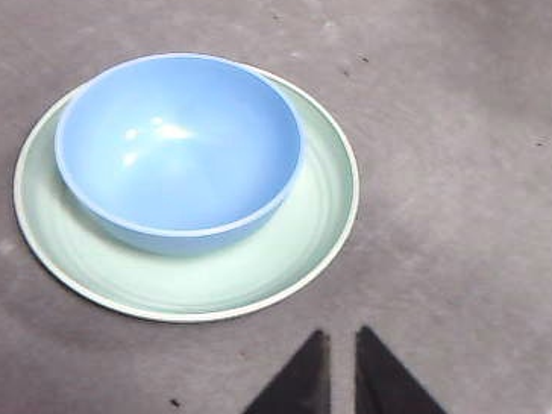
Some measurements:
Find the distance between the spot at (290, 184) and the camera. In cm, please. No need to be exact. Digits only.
40

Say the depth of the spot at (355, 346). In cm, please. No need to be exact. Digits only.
39

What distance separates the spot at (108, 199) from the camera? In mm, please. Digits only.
422

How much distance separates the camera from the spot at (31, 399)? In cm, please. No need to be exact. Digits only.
36

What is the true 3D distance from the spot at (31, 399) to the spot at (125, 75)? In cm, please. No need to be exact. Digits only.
19

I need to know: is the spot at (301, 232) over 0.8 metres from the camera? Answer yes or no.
no

